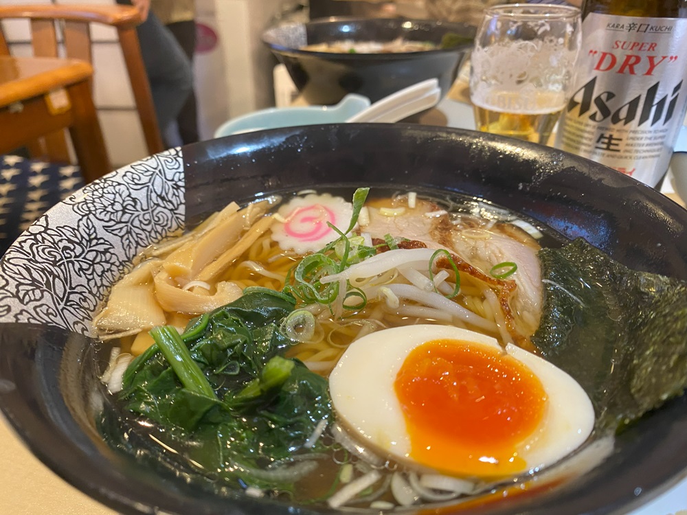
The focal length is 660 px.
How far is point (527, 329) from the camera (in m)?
0.16
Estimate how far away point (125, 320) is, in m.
0.16
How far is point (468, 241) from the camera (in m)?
0.19
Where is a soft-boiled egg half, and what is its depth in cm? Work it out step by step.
Position in the image: (459, 401)
Opposite edges: (329, 378), (593, 426)
Size in pixels = √((593 - 329)² + (426 - 378)²) = 268 px
Physical size ≈ 5.5 cm
Depth = focal length · physical size / size in pixels = 660 · 5.5 / 268 = 13.5 cm
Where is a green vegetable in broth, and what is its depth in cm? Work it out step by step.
Position in the image: (235, 397)
Opposite edges: (143, 353), (322, 444)
Size in pixels = √((322 - 143)² + (444 - 353)²) = 201 px
Physical size ≈ 4.2 cm
Depth = focal length · physical size / size in pixels = 660 · 4.2 / 201 = 13.8 cm
